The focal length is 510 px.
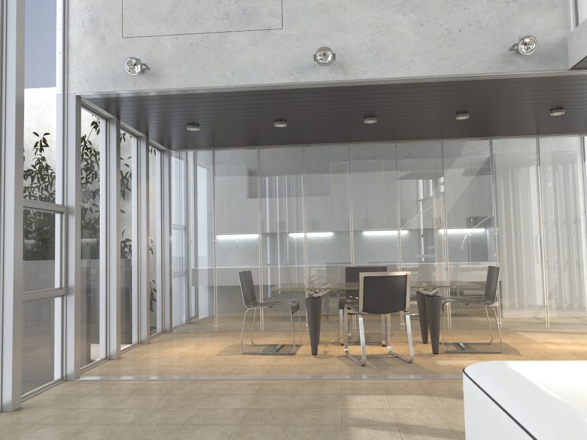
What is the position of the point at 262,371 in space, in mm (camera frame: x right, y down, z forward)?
(-294, 1454, 4873)

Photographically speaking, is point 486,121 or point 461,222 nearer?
point 486,121

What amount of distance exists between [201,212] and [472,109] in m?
3.97

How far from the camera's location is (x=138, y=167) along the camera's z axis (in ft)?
21.8

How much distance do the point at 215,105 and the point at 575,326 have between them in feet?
18.5

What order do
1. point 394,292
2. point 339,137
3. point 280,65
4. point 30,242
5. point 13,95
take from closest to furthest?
point 13,95 → point 30,242 → point 280,65 → point 394,292 → point 339,137

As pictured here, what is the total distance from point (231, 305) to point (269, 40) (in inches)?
157

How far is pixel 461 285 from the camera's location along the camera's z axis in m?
5.41

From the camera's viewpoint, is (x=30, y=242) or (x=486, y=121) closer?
(x=30, y=242)

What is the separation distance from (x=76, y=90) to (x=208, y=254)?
10.6 ft

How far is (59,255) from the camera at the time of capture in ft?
15.4

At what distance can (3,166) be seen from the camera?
389 cm

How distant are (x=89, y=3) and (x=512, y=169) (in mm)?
5712

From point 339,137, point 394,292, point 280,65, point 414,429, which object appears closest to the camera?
point 414,429

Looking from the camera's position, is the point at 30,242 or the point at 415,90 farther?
the point at 415,90

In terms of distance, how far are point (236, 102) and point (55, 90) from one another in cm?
171

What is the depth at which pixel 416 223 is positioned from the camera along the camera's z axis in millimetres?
7236

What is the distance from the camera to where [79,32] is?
489 cm

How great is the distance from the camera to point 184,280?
7.47 m

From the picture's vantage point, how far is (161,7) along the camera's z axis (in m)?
4.84

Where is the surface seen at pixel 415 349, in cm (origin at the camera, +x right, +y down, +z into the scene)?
(139, 147, 576)

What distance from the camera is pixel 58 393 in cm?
424

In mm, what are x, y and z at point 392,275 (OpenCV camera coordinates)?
(991, 557, 5065)
